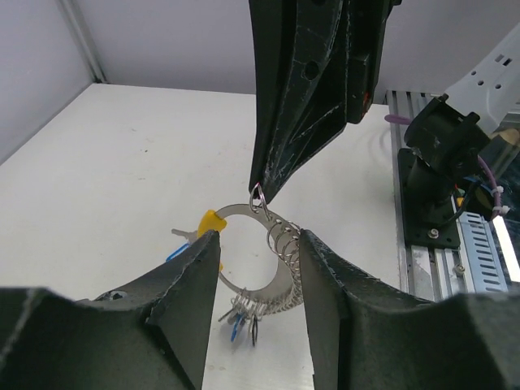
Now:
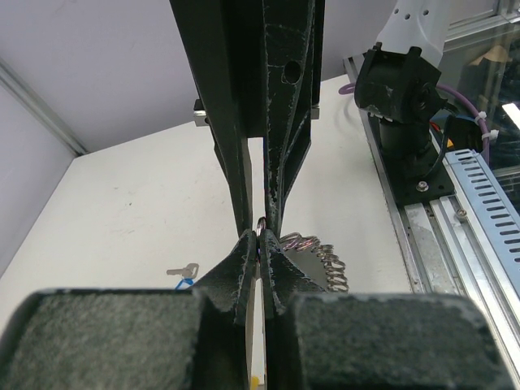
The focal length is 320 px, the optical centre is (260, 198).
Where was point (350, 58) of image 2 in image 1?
[394, 91]
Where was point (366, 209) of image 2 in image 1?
[378, 236]
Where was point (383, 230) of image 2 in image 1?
[388, 260]
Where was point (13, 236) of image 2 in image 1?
[10, 139]
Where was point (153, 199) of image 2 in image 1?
[171, 154]
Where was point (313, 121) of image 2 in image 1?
[346, 137]
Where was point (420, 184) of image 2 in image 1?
[432, 231]
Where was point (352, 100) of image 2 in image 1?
[387, 131]
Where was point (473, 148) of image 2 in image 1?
[483, 215]
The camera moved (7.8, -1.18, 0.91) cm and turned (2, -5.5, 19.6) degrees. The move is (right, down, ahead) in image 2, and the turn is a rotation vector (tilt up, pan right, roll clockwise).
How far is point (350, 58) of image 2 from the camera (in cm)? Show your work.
Match in image 1: (394, 91)
Lens distortion: small
With the camera's turn undone = (394, 91) rotated by (-2, 5.5, -19.6) degrees = (385, 54)
Parallax in x = 385 - 350 = 35 px
Pixels from centre = 385 - 260 = 125 px
Depth = (focal length * move right - pixels from centre * move ahead) / parallax = (320 * 7.8 - 125 * 0.91) / 35 = (2496 - 113.75) / 35 = 2382.25 / 35 = 68.1 cm
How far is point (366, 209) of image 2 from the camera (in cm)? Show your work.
Match in image 1: (378, 236)
Lens distortion: small
With the camera's turn undone = (378, 236) rotated by (-2, 5.5, -19.6) degrees = (422, 200)
Parallax in x = 422 - 366 = 56 px
Pixels from centre = 422 - 260 = 162 px
Depth = (focal length * move right - pixels from centre * move ahead) / parallax = (320 * 7.8 - 162 * 0.91) / 56 = (2496 - 147.42) / 56 = 2348.58 / 56 = 41.9 cm
